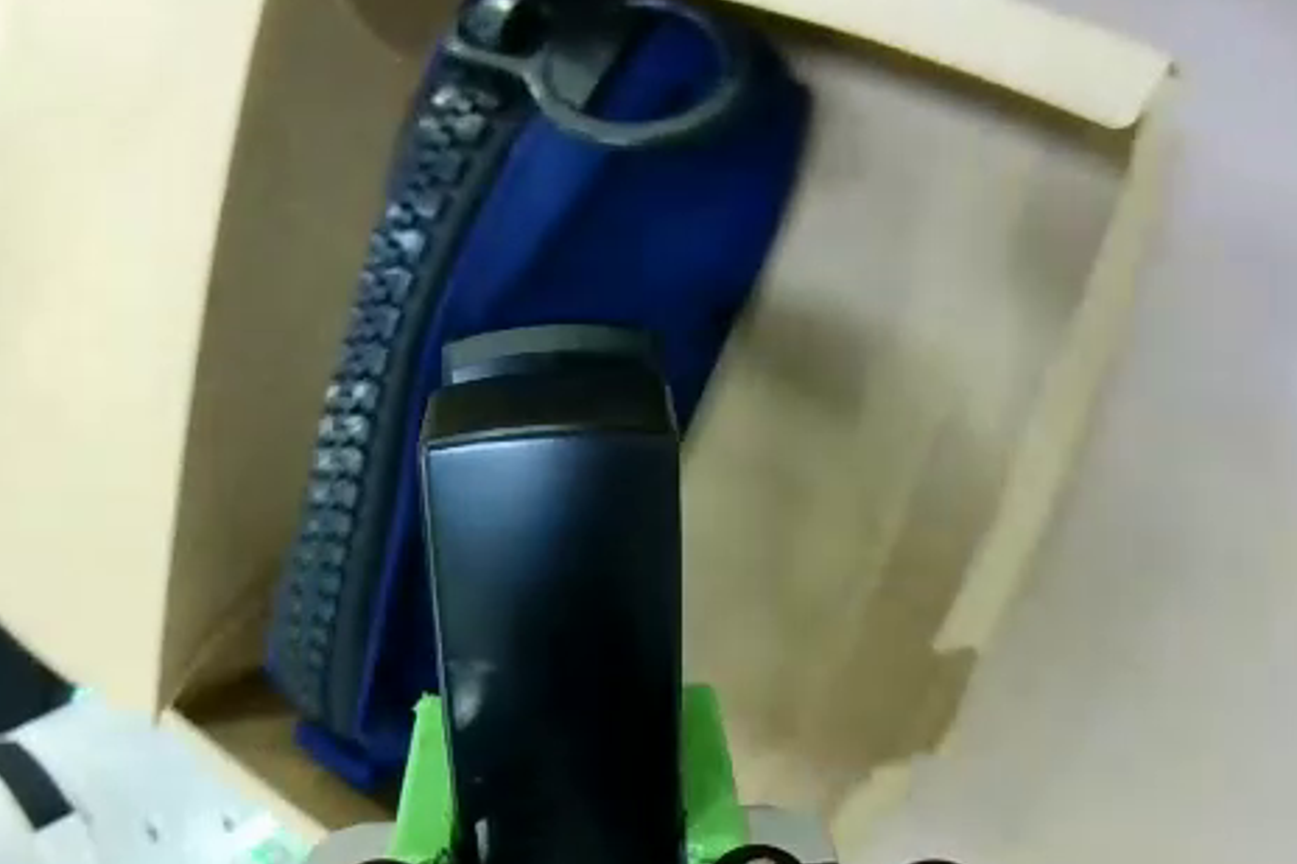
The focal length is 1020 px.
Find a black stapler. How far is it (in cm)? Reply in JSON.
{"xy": [560, 541], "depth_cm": 10.6}
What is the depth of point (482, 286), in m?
0.196
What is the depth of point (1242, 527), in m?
0.199
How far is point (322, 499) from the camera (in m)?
0.220
